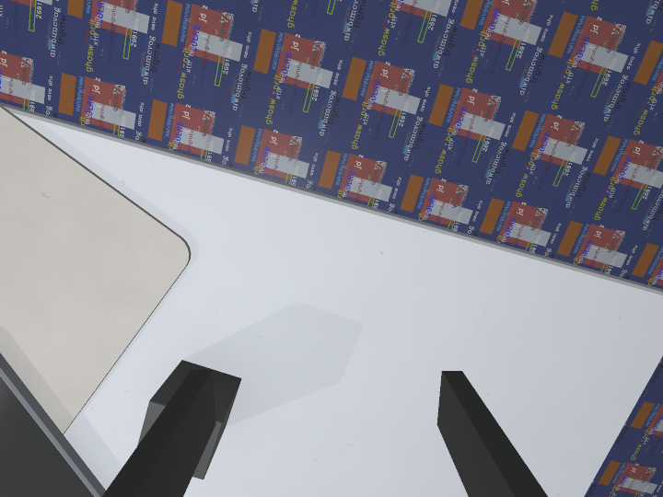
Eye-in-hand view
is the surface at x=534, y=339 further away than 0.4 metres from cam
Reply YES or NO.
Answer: NO
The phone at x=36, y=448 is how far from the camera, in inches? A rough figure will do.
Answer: roughly 9 inches
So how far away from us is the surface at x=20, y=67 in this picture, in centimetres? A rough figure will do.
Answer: roughly 78 centimetres
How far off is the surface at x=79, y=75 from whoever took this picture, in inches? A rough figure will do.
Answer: roughly 31 inches
